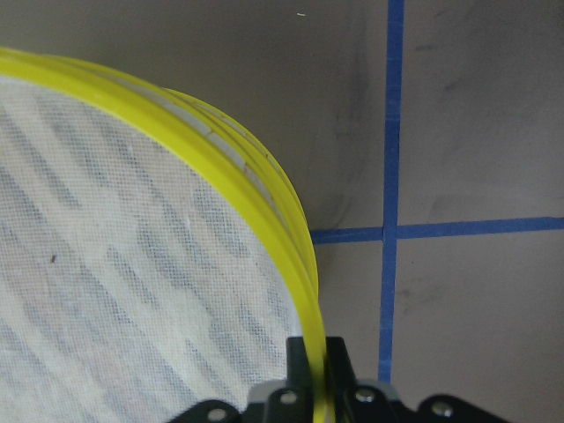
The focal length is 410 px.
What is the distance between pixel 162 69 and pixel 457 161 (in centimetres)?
19.9

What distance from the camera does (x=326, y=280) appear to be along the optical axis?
289 millimetres

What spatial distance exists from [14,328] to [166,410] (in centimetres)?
7.2

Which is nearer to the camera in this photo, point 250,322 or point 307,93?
point 250,322

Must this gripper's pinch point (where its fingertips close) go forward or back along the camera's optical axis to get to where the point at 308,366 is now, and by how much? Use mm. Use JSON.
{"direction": "back", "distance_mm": 23}

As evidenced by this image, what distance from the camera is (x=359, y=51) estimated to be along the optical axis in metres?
0.250

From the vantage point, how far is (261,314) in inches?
6.47

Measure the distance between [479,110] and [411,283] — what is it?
0.127 m

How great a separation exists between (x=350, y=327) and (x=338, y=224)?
81mm

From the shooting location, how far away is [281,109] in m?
0.256

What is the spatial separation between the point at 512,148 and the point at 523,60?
0.056 meters

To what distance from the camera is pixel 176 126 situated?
11.3cm

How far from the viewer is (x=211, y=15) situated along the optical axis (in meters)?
0.239

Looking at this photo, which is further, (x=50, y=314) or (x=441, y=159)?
(x=441, y=159)

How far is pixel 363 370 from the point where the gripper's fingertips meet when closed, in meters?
0.171

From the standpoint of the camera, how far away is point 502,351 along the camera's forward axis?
315mm

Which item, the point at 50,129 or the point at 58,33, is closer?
the point at 50,129

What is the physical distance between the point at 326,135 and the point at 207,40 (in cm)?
9.2

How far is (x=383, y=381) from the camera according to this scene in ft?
1.031

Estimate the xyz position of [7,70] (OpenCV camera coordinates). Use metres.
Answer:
(-0.075, -0.037, 0.108)

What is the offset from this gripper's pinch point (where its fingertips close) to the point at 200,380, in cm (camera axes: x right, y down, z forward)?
(-4.8, 1.4, 1.6)

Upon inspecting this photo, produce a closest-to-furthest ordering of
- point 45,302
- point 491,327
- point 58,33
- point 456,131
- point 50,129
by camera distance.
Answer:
point 50,129 < point 45,302 < point 58,33 < point 456,131 < point 491,327

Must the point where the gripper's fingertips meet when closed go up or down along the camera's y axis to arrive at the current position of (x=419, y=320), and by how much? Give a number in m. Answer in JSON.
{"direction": "down", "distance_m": 0.023}

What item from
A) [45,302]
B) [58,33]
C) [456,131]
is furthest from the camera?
[456,131]

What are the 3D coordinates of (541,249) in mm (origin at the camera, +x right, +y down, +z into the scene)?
(185, 30, 295)

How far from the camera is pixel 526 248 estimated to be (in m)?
0.294

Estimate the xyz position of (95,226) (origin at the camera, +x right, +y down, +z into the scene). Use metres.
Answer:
(-0.073, 0.007, 0.155)
